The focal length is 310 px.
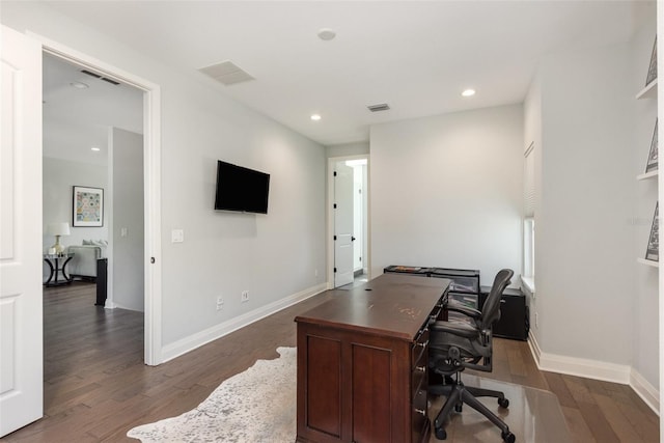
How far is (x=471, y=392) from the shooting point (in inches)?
82.0

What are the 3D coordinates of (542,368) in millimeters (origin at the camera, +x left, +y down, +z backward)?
(-1828, 1282, -2693)

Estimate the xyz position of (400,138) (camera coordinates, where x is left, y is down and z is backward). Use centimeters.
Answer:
(-99, -119, -444)

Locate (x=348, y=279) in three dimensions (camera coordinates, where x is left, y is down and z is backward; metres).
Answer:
(-0.33, 1.18, -6.30)

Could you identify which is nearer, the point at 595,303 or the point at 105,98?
the point at 595,303

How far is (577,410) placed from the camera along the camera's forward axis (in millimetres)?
2113

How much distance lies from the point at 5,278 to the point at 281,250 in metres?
3.03

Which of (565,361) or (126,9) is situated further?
(565,361)

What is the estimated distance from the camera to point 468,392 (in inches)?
78.9

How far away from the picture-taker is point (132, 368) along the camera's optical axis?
2688 millimetres

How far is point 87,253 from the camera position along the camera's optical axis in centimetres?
655

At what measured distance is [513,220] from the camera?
3.87m

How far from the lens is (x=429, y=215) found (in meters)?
4.28

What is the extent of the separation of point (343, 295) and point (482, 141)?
3056mm

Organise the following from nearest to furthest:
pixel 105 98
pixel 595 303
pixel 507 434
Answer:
pixel 507 434 → pixel 595 303 → pixel 105 98

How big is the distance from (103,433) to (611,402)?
3.38m

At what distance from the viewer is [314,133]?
504cm

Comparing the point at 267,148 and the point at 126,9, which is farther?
the point at 267,148

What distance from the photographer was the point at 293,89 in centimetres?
338

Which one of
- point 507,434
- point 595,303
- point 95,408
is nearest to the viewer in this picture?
point 507,434

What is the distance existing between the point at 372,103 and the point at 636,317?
3.19 m

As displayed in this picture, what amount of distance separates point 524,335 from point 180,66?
442 cm

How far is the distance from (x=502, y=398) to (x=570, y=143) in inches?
83.7
